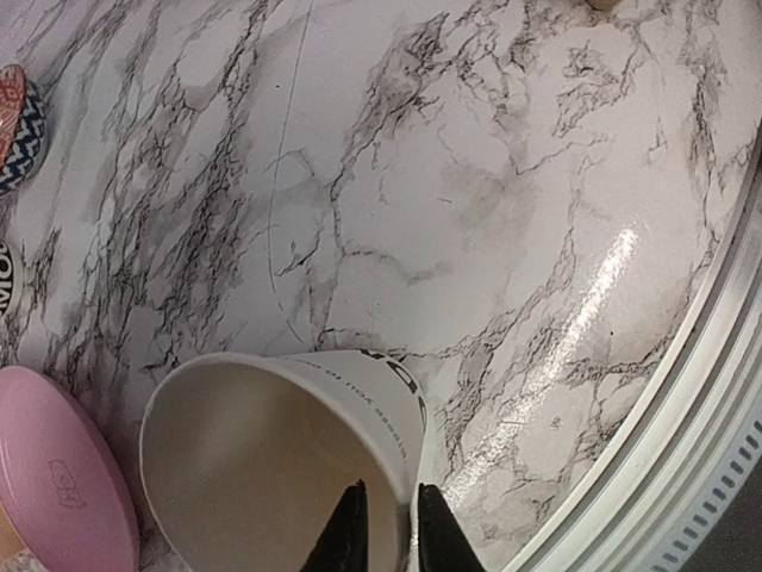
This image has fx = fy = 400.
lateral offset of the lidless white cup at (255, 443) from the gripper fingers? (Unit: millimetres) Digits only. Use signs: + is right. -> -56
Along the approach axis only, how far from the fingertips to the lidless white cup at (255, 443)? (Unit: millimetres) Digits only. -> 50
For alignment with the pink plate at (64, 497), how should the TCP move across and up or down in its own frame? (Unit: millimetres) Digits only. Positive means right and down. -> (-266, +158)
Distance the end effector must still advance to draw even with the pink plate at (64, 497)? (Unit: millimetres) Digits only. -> 73
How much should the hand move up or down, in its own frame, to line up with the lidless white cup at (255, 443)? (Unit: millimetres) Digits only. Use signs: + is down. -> +33
